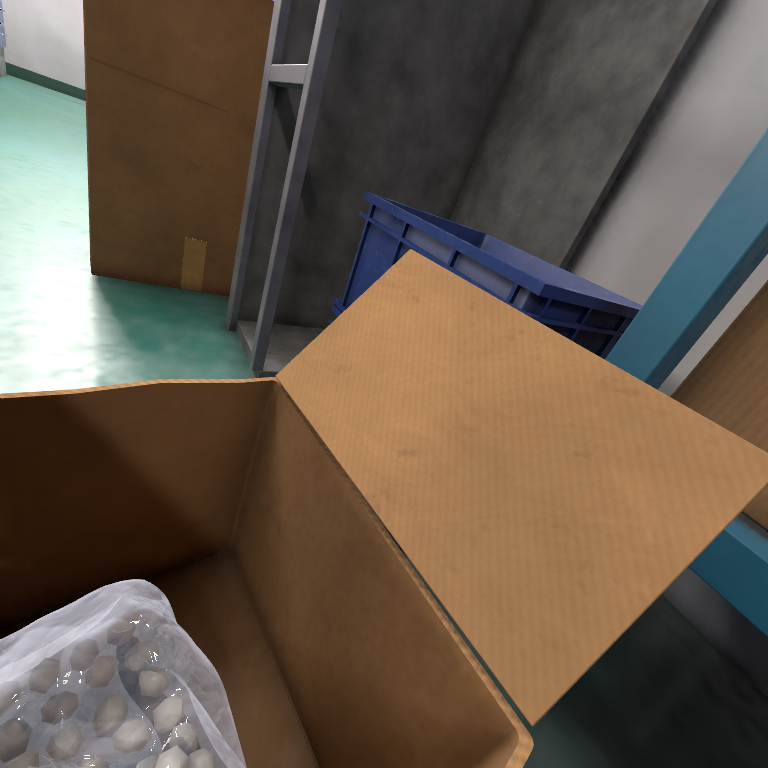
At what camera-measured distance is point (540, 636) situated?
18.5 centimetres

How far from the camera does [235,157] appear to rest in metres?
0.896

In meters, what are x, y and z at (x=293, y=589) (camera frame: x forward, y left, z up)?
(0.336, 0.080, -0.181)

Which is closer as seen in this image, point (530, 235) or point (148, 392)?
point (148, 392)

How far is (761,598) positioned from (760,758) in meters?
0.405

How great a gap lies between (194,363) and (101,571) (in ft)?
1.518

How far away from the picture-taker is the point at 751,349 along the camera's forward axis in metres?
0.315

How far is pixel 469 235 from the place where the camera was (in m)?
0.755

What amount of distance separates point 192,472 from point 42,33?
225.07 inches

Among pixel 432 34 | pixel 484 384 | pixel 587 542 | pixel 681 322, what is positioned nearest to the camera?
pixel 587 542

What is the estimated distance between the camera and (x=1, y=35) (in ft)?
10.949

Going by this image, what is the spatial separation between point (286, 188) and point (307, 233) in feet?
0.903

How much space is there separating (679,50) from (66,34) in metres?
5.583

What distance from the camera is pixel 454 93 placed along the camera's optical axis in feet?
2.758

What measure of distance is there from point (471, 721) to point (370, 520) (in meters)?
0.112

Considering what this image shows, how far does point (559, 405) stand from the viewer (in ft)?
0.760

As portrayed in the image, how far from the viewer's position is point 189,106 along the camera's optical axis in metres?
0.813

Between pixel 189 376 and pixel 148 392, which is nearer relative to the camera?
pixel 148 392

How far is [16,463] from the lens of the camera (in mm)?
256

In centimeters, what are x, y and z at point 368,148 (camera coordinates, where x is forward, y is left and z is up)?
(82.2, 3.4, 50.9)

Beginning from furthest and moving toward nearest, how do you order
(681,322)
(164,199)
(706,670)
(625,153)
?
(164,199) → (625,153) → (706,670) → (681,322)

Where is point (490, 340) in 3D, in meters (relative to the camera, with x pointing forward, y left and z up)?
(0.272, -0.076, 0.031)

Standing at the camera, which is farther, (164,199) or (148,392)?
(164,199)
